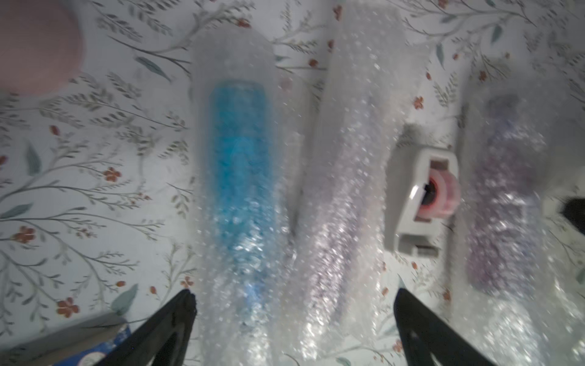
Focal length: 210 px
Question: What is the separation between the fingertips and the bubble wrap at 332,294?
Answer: It measures 0.102 meters.

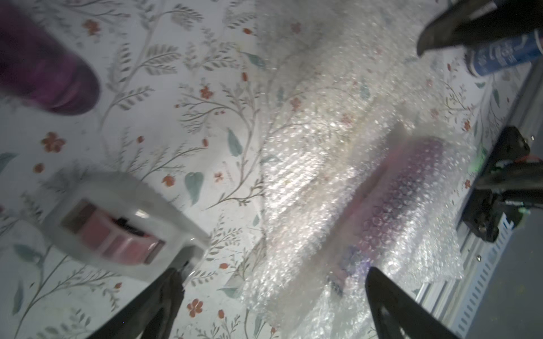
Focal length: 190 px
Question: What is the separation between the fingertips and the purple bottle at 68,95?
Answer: It measures 0.212 meters.

